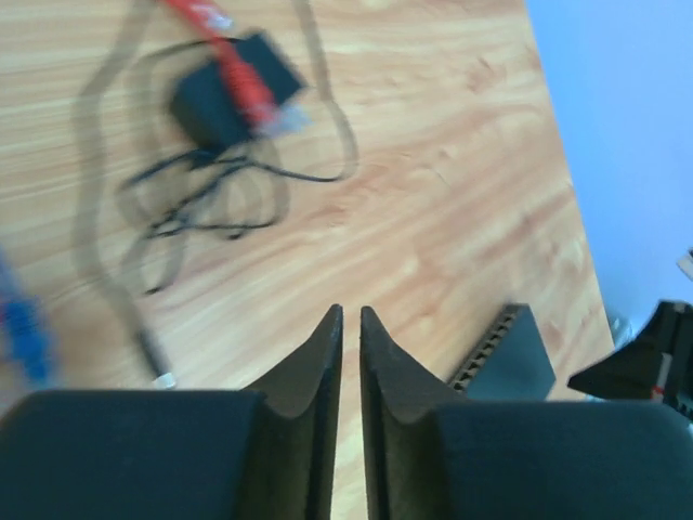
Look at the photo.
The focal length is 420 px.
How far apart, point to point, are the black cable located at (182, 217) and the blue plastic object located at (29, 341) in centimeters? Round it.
9cm.
